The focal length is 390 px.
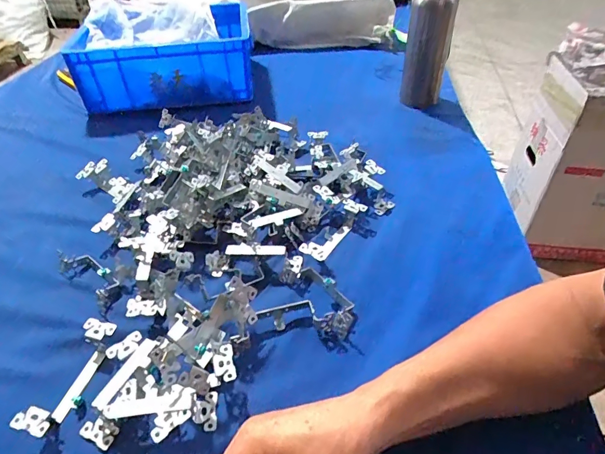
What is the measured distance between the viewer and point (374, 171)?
1.871 feet

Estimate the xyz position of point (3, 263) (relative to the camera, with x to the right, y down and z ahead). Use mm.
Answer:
(-387, 47, 496)

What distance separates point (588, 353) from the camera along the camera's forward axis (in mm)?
326

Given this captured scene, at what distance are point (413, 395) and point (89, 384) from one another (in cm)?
30.1

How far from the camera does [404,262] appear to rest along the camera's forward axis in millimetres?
498

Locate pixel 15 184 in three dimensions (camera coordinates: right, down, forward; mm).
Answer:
(-459, -69, 609)

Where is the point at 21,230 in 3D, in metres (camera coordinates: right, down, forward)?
(-0.394, 0.005, 0.534)

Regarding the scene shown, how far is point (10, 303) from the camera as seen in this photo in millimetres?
448

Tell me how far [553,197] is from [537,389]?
0.904 metres

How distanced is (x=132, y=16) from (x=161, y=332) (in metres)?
0.709

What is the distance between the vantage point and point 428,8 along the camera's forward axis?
0.623 m

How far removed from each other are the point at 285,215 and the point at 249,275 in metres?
0.087

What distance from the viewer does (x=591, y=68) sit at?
1074 mm

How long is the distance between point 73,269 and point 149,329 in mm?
140

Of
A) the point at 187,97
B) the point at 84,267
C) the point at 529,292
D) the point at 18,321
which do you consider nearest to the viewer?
the point at 529,292

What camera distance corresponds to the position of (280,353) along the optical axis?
1.305 ft

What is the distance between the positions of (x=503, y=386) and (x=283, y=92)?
0.931 meters

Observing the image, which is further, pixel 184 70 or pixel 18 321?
pixel 184 70

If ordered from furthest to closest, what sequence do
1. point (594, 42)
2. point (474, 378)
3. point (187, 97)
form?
point (594, 42) > point (187, 97) > point (474, 378)

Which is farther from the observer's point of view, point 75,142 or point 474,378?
point 75,142

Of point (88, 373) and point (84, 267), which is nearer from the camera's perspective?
point (88, 373)

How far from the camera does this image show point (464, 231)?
1.721 feet

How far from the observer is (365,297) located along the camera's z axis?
1.512ft
